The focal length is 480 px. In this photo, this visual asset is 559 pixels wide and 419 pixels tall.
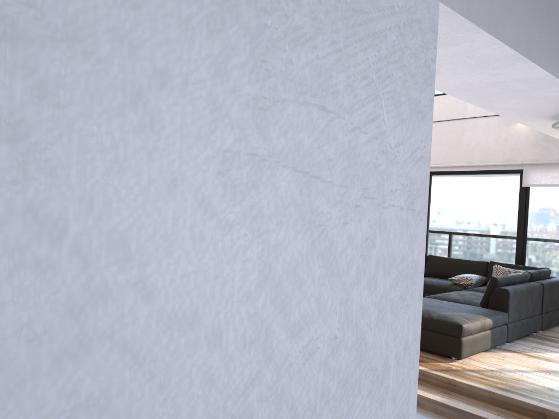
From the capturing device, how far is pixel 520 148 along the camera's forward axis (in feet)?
23.2

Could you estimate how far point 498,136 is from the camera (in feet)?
24.0

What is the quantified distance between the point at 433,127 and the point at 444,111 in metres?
0.31

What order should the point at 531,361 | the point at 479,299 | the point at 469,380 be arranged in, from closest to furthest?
the point at 469,380 < the point at 531,361 < the point at 479,299

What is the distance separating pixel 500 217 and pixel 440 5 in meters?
6.28

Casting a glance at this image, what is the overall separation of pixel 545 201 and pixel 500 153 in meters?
0.94

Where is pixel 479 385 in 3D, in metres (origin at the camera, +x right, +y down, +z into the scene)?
(1.55, 1.31, 3.76)

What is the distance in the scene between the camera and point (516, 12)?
215cm

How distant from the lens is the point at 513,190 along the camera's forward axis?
23.6ft

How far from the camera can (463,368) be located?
13.7 feet

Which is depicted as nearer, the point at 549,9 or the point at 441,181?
the point at 549,9

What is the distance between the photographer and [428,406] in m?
3.72

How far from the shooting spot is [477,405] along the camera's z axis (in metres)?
3.61

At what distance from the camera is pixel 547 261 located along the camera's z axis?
6828 mm

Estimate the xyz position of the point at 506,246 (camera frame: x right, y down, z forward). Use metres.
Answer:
(3.40, 0.44, 7.25)

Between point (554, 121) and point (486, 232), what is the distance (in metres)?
4.14

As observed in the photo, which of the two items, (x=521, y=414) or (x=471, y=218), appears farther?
(x=471, y=218)

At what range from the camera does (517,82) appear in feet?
8.71

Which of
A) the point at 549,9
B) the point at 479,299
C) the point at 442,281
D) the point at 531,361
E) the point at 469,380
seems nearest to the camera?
the point at 549,9

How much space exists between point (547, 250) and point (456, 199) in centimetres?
157

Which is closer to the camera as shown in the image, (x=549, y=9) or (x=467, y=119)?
(x=549, y=9)

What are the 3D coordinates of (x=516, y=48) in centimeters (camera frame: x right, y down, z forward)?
(106, -75, 217)

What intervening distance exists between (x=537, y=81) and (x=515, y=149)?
195 inches
